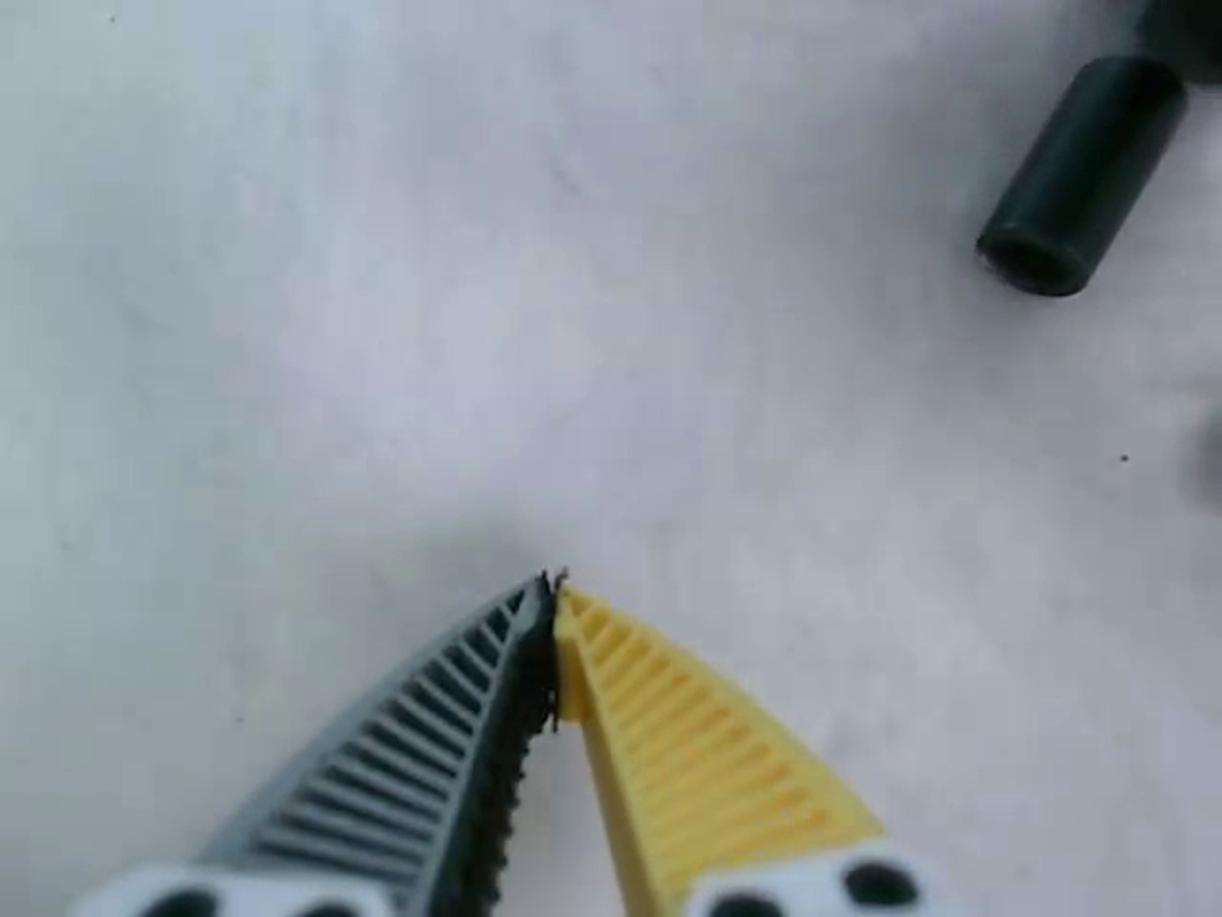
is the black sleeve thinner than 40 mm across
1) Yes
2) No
1
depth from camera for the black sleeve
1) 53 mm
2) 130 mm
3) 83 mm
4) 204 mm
2
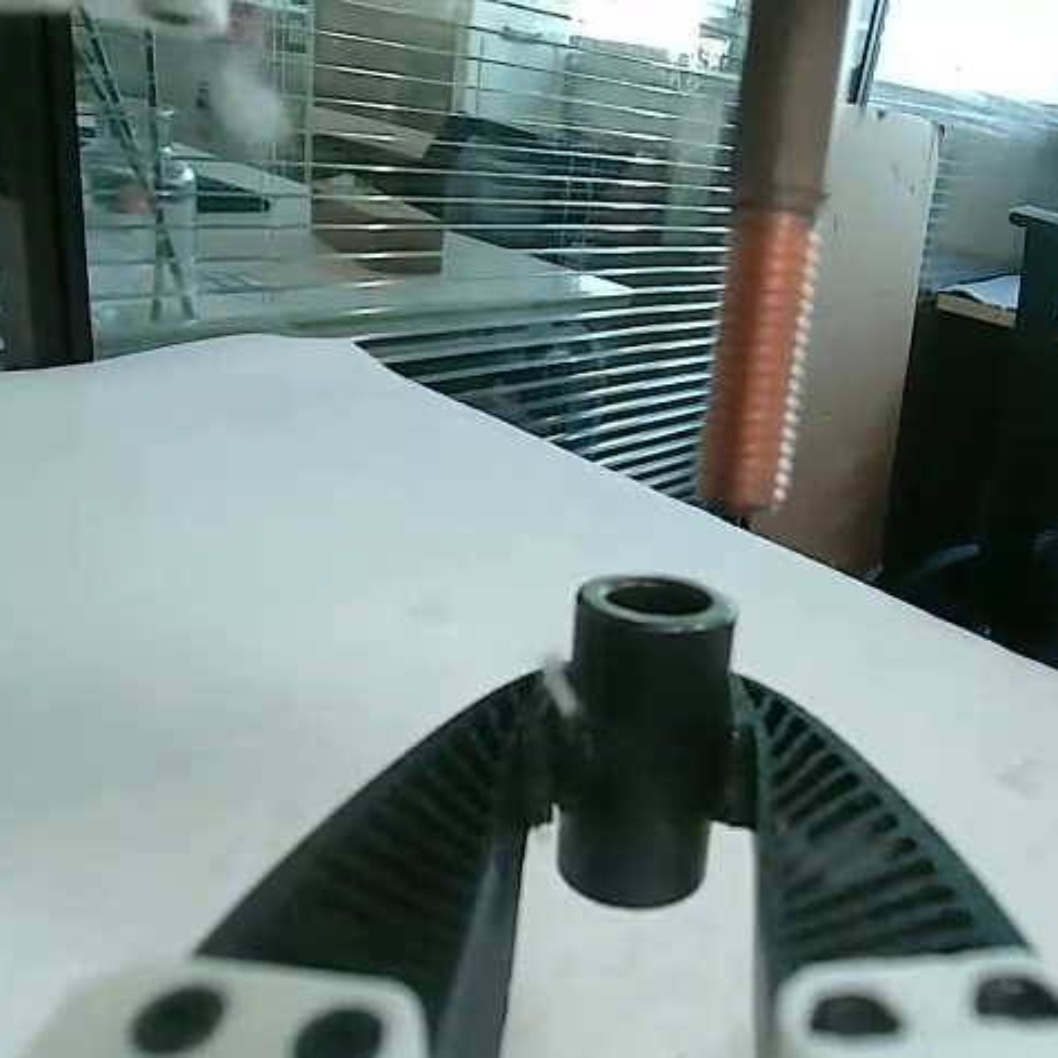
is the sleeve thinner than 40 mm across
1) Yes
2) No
1
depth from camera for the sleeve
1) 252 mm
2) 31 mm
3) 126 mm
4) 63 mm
3
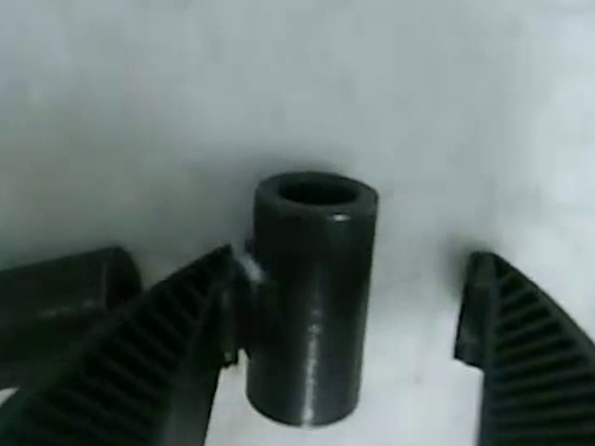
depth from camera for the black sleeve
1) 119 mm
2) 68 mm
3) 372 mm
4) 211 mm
1
